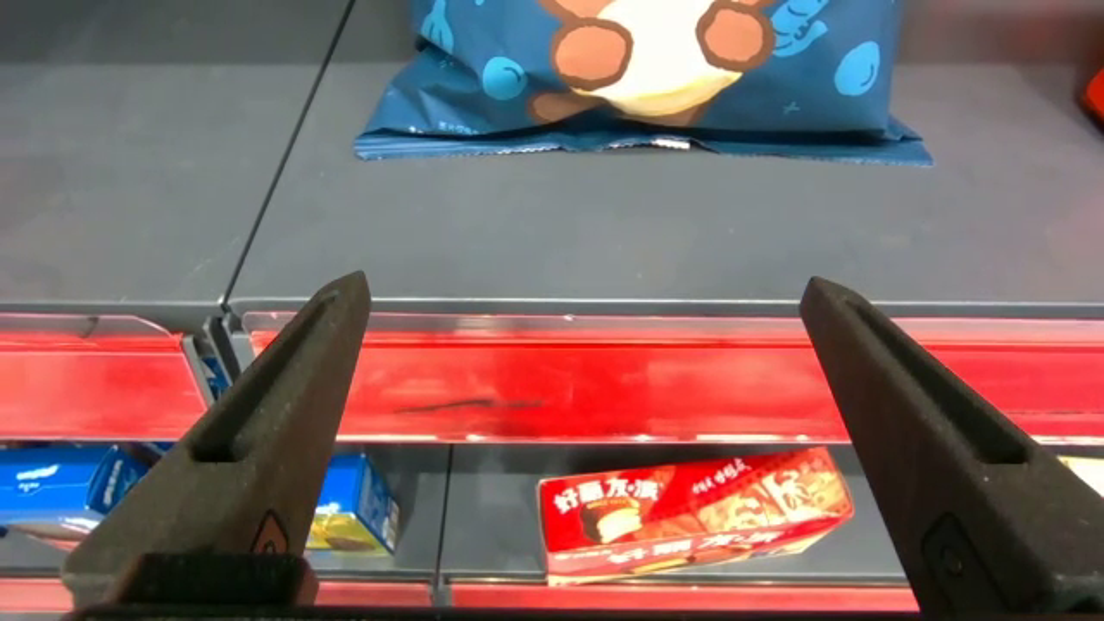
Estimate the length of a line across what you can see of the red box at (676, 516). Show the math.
True size ≈ 24.0 cm
Edges: (544, 533), (849, 495)
Size in the image = √((849 - 544)² + (533 - 495)²) = 307 px
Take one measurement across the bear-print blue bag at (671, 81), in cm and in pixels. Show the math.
True size ≈ 17.6 cm
Edges: (392, 81), (890, 81)
Size in the image = 890 - 392 = 498 px
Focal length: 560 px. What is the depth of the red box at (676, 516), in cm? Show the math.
Depth = focal length · true size / size in the image = 560 · 24.0 / 307 = 43.8 cm
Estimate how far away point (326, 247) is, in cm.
18.7
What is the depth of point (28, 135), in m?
0.22
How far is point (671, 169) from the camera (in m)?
0.21
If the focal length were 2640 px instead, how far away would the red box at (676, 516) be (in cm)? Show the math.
Depth = focal length · true size / size in the image = 2640 · 24.0 / 307 = 206.4 cm
